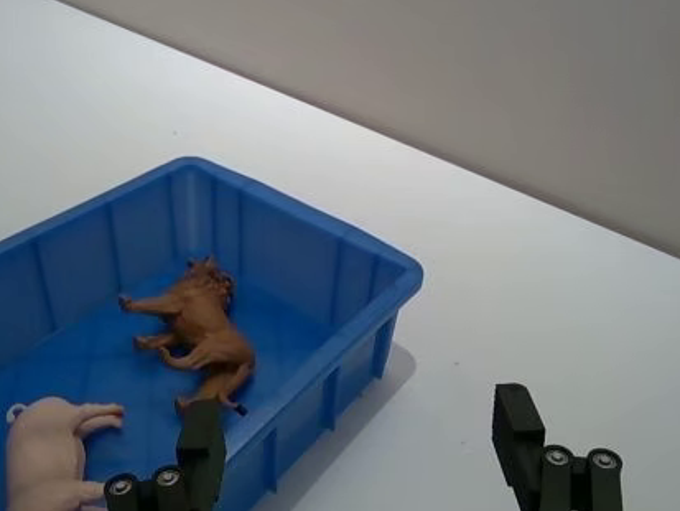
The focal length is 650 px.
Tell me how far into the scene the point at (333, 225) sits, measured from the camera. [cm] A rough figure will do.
37 cm
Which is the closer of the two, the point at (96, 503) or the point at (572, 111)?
the point at (96, 503)
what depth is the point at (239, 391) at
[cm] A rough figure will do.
35 cm
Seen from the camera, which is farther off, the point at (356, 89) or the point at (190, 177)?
the point at (356, 89)
